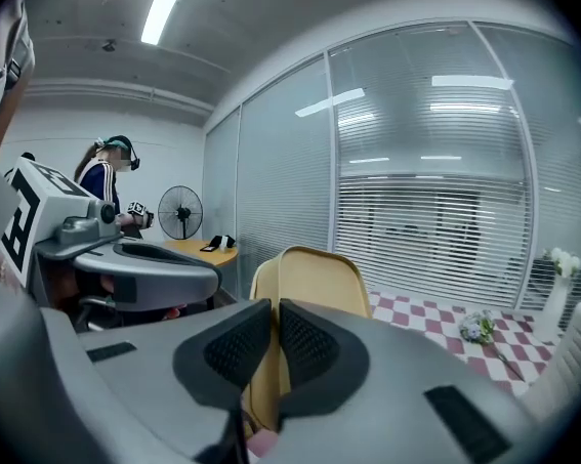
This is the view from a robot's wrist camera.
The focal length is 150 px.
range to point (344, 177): 0.82 meters
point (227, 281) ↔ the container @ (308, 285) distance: 1.92 meters
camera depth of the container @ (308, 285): 0.14 meters
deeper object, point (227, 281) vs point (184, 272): point (227, 281)
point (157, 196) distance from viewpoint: 1.74 meters
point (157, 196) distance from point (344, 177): 2.41 meters
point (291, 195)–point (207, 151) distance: 1.82 meters
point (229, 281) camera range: 1.78 meters
